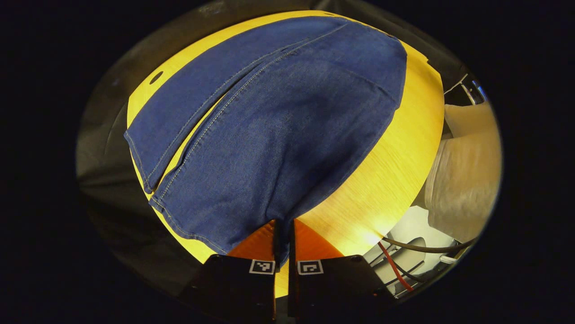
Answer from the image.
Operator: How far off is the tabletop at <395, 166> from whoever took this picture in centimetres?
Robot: about 14.3 cm
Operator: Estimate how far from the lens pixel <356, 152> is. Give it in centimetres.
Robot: about 13.9 cm
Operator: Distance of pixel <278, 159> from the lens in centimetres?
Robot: about 14.4 cm
